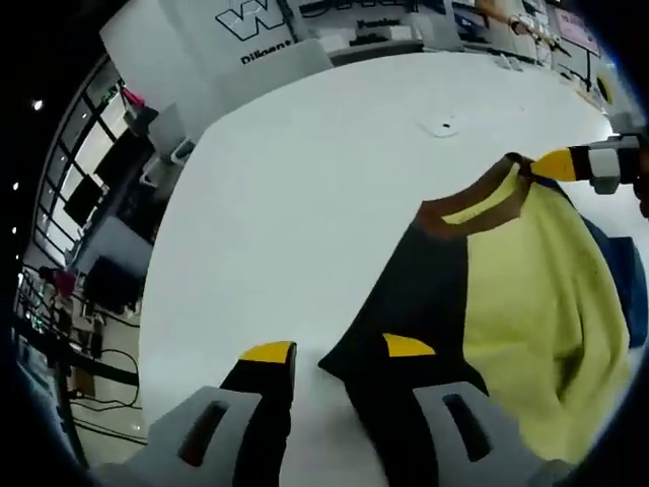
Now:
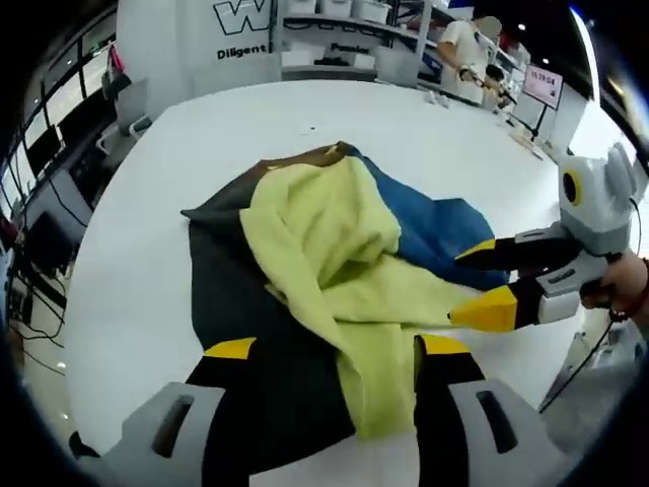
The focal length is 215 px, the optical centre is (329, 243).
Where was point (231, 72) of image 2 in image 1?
[271, 70]
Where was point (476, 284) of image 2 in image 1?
out of view
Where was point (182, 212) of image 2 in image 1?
[322, 364]
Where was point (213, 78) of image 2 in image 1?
[251, 82]
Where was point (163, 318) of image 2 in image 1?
out of view
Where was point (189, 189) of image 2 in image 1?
[300, 280]
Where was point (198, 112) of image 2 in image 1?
[249, 123]
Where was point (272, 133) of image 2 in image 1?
[394, 139]
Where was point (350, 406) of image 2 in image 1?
out of view
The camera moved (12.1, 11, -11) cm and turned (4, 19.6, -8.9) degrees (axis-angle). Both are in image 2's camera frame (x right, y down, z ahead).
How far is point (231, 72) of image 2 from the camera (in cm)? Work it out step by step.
Same point in image 1: (271, 70)
Lens distortion: too large to triangulate
Estimated depth ≈ 65.9 cm
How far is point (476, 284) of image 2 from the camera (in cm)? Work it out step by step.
Same point in image 1: out of view, so can't triangulate
Estimated depth ≈ 19.4 cm
